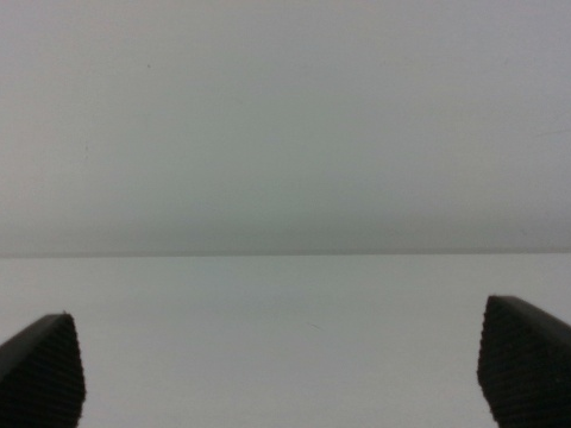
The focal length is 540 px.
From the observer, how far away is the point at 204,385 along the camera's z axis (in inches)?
15.92

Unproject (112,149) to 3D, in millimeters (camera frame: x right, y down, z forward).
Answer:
(-198, -74, 605)

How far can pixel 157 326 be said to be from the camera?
0.47 meters

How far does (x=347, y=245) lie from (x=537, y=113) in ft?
0.83

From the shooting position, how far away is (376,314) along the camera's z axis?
19.60 inches

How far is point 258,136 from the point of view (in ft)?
2.00

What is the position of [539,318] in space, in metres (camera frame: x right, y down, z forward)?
(0.049, 0.020, 0.108)

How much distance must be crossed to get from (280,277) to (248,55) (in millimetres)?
240

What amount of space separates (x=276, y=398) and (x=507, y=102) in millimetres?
416

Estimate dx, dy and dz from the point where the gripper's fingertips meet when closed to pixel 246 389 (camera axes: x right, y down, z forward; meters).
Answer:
(-0.029, 0.099, 0.282)

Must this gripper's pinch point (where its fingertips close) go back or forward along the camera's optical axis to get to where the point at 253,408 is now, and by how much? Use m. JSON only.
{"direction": "forward", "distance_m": 0.263}

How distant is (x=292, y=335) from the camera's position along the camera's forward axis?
1.529 ft

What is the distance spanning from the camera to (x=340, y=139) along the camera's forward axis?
61.3cm

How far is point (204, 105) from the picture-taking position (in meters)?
0.59

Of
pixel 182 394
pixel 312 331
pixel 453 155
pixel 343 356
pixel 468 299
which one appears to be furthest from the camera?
pixel 453 155

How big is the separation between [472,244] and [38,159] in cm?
52.3

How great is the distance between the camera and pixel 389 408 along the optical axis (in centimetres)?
38.7

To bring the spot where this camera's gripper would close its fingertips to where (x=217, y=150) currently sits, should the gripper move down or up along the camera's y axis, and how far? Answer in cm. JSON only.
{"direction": "up", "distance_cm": 10.6}

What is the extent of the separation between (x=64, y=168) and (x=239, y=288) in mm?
255

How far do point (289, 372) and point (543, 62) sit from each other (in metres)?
0.43

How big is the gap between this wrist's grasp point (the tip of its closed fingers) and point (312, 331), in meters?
0.36

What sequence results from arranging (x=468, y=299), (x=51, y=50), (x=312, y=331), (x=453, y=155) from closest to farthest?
(x=312, y=331)
(x=468, y=299)
(x=51, y=50)
(x=453, y=155)

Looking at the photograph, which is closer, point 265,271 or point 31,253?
point 265,271

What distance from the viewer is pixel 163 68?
57.6 centimetres

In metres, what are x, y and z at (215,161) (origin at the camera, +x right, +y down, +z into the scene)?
(-0.080, -0.061, 0.616)

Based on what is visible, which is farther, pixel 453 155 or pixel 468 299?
pixel 453 155

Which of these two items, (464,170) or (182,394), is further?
(464,170)
